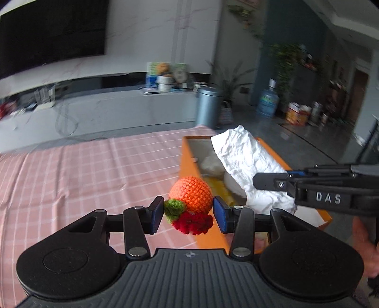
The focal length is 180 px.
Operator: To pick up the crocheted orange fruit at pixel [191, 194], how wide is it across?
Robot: ~38 mm.
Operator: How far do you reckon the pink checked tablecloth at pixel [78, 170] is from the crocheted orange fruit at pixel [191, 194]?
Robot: ~423 mm.
